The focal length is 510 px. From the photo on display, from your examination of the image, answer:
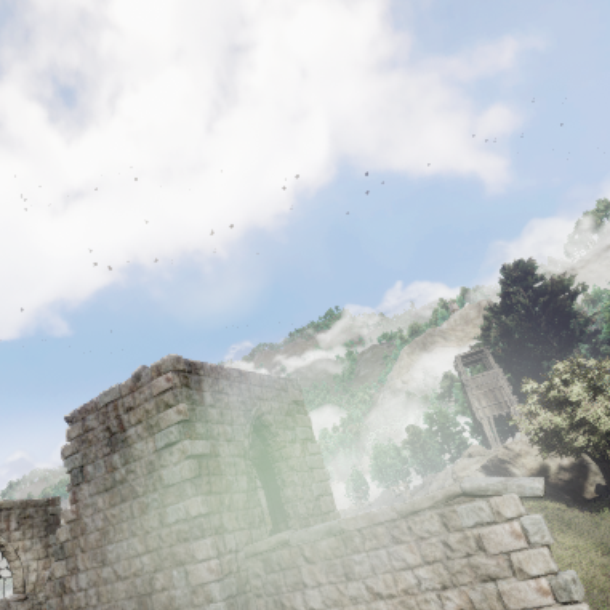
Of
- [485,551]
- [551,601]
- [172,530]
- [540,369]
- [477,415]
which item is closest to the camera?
[551,601]

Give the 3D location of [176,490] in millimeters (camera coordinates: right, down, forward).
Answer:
(-2890, 4201, 10873)

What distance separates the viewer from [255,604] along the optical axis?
413 inches

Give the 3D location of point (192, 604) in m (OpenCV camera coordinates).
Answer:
(-2.35, 6.26, 10.01)

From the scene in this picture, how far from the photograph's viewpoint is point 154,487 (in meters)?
11.2

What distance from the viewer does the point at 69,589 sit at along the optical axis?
11874 mm

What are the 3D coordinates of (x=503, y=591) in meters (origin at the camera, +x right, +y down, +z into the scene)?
(3.13, 4.68, 8.49)

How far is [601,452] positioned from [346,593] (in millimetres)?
22086

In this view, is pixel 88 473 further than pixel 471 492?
Yes

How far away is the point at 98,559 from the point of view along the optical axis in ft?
38.1

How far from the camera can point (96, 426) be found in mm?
12651

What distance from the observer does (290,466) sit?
14040 millimetres

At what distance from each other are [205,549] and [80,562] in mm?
4252

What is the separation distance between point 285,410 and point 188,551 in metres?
5.65

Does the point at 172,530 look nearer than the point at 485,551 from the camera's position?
No

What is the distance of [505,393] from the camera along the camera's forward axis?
47.6 m

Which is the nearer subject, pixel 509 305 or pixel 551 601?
pixel 551 601

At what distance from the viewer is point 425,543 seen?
30.4 feet

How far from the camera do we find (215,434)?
39.2ft

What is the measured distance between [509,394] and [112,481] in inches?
1655

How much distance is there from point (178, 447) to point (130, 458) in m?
1.62

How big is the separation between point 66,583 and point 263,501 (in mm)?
36593

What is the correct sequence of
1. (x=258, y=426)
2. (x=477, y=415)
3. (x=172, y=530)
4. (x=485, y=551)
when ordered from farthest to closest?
1. (x=477, y=415)
2. (x=258, y=426)
3. (x=172, y=530)
4. (x=485, y=551)
